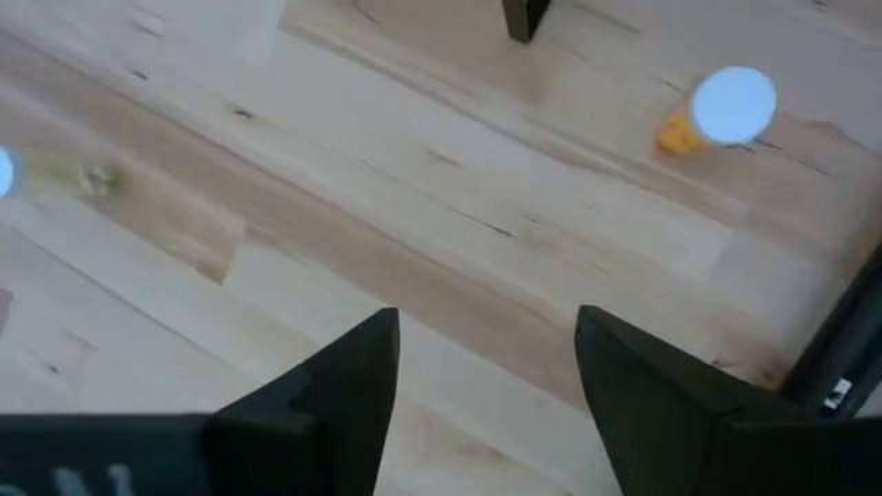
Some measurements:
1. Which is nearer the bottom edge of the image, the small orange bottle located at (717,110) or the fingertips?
the fingertips
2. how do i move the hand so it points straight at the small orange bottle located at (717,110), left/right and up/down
right by 85 millimetres, up by 47 millimetres
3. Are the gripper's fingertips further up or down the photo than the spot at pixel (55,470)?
up
